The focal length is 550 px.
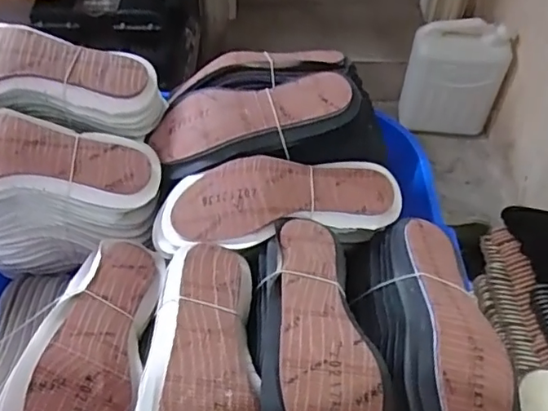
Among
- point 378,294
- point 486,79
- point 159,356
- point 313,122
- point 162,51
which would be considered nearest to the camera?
point 159,356

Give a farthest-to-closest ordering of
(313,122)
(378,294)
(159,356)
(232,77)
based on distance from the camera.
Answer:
(232,77) > (313,122) > (378,294) > (159,356)

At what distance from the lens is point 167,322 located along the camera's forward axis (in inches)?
17.29

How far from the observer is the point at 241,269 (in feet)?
1.602

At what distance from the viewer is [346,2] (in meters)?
1.783

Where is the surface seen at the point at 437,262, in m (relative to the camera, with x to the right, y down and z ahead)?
(0.151, 0.052, 0.504)

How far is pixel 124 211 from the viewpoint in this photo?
549mm

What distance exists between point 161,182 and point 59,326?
7.10 inches

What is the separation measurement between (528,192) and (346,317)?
3.657 ft

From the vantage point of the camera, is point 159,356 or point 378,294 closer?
point 159,356

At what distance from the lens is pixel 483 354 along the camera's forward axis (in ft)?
1.438

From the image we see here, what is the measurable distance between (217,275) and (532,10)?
1.205 meters

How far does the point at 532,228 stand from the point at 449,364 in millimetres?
707

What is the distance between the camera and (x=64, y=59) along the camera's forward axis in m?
0.533

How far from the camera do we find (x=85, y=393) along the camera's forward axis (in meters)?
0.416

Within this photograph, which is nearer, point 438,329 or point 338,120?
point 438,329

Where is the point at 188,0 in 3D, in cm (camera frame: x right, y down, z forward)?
(-22.8, -55.0, 146.2)

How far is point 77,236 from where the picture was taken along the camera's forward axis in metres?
0.580

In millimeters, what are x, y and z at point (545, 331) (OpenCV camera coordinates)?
(463, 215, 930)

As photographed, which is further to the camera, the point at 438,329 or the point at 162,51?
the point at 162,51

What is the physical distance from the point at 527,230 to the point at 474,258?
20.2cm

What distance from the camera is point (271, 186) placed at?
0.523 m

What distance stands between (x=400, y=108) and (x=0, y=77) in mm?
1271
